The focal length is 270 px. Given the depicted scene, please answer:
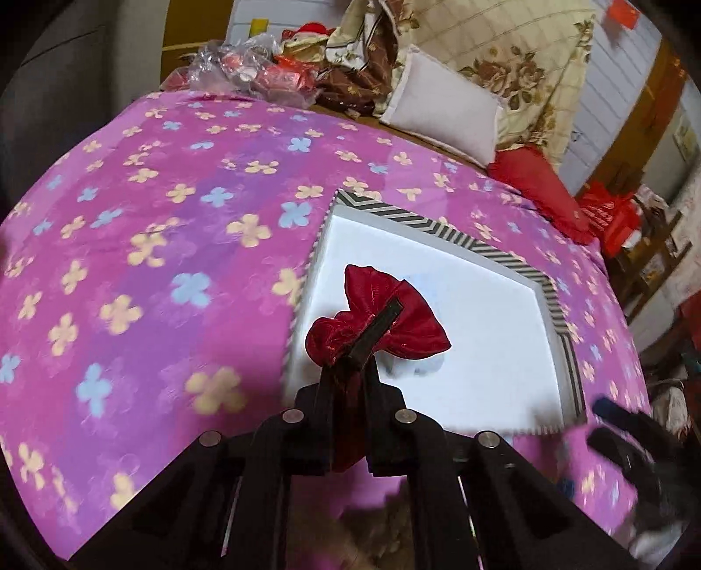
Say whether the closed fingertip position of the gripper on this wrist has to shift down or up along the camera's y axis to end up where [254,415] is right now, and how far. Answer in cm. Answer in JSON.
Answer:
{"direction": "down", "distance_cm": 4.8}

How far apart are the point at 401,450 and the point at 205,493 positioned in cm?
5.5

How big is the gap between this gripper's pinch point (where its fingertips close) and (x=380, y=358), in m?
0.090

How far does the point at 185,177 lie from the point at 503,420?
1.504ft

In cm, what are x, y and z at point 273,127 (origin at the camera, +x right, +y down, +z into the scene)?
(-14.5, -31.0, 41.7)

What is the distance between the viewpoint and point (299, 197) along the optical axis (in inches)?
12.16

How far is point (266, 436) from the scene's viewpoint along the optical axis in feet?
0.226

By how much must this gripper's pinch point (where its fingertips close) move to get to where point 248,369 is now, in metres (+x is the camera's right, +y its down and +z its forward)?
(-0.075, 0.019, 0.050)

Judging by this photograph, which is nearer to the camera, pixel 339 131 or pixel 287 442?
pixel 287 442

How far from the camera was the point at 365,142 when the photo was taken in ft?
1.542

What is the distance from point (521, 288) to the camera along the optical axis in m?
0.337

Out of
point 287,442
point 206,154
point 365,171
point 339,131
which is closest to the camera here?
point 287,442

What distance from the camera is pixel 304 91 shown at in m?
0.587

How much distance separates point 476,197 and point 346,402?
46.4 cm

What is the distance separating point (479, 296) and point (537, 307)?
12.5cm

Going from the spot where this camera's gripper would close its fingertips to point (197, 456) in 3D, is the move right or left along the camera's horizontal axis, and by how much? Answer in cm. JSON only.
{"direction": "left", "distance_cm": 4.3}

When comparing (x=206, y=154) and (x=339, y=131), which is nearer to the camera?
(x=206, y=154)

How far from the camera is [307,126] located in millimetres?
452

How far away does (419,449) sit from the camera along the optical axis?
0.064 meters

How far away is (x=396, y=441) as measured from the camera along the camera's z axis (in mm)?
71

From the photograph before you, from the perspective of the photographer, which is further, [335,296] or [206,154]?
[206,154]

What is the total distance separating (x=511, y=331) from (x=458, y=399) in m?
0.128

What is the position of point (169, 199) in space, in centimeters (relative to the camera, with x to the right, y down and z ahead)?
(-21.4, -11.2, 25.1)

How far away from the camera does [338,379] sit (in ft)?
0.333

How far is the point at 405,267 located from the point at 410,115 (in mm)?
659

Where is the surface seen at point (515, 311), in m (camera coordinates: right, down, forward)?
(0.214, 0.022, 0.303)

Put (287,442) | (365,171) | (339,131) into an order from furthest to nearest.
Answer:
(339,131), (365,171), (287,442)
